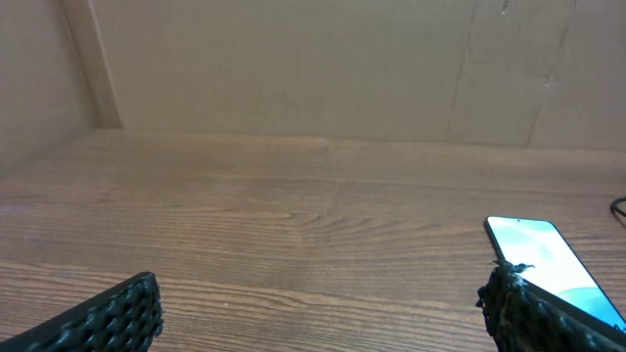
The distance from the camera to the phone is 35 cm.
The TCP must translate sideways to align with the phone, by 24 cm right.
